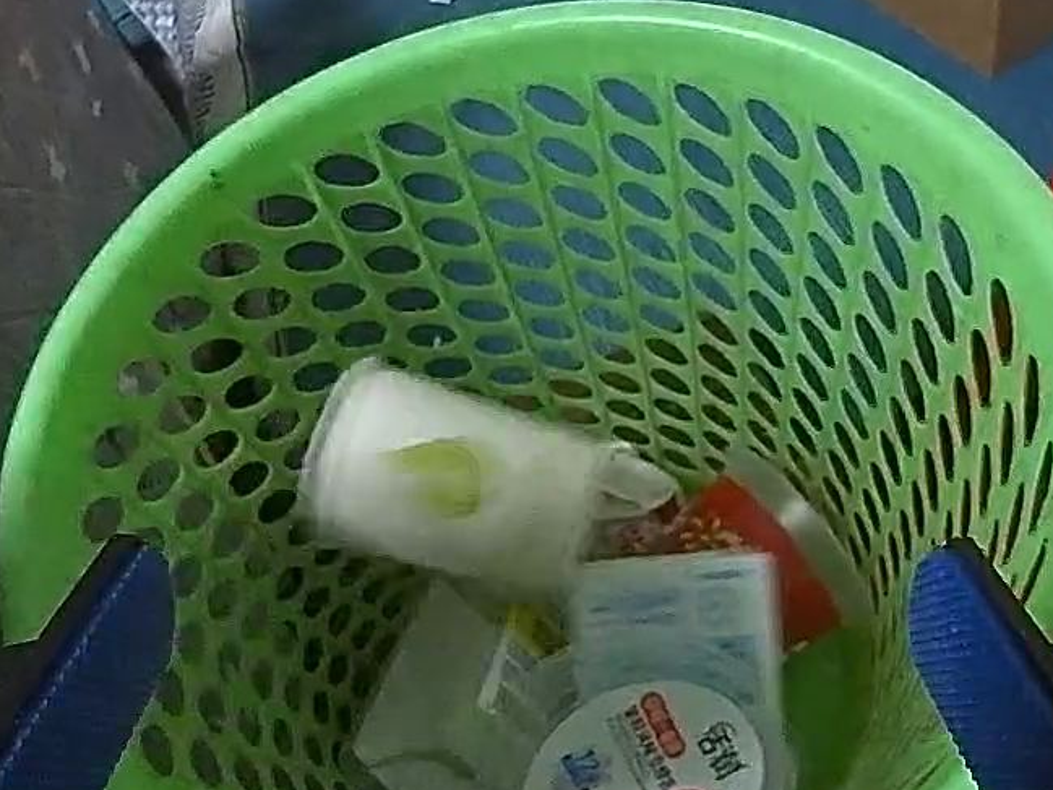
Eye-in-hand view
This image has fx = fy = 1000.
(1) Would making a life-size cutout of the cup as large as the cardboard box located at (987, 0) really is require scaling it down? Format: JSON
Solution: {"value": "no"}
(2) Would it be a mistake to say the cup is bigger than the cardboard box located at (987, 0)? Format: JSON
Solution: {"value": "yes"}
